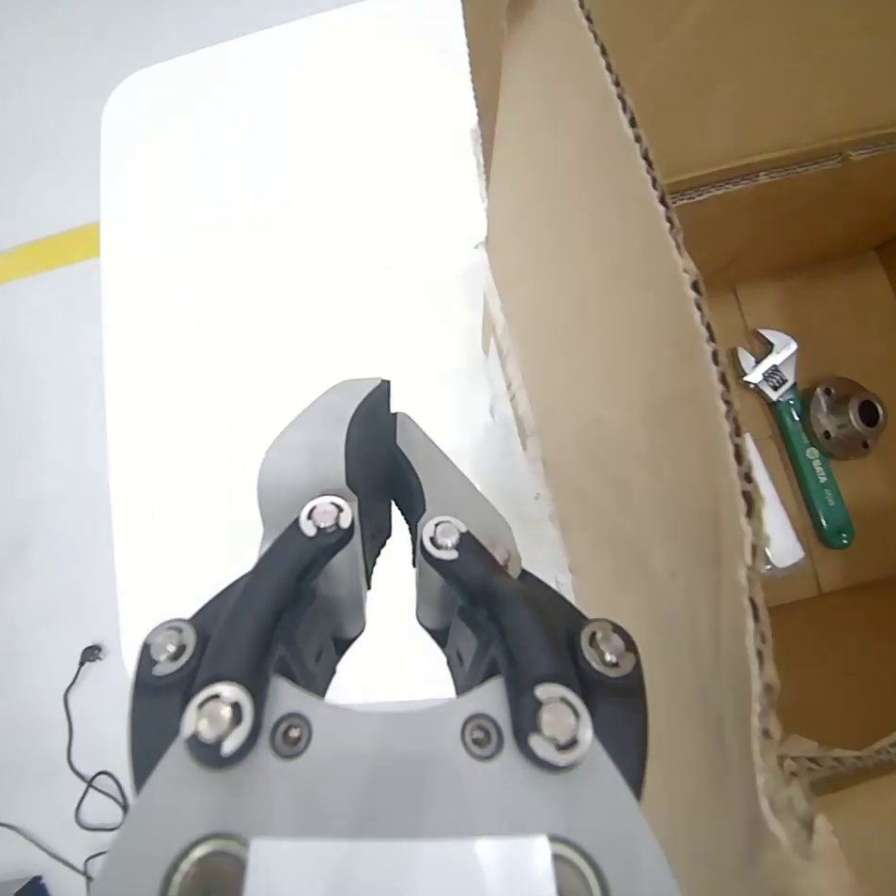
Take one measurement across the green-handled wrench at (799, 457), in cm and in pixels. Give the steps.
True size: about 15.2 cm
Opposite edges: (759, 328), (826, 545)
Size in the image = sqrt((826 - 759)^2 + (545 - 328)^2) = 227 px
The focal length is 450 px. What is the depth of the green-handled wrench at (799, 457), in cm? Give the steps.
Depth = focal length * true size / size in the image = 450 * 15.2 / 227 = 30.1 cm
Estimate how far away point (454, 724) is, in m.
0.061
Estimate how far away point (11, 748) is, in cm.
103.2
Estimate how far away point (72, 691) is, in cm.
103.0
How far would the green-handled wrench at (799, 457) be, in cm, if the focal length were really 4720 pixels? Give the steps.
Depth = focal length * true size / size in the image = 4720 * 15.2 / 227 = 316.1 cm
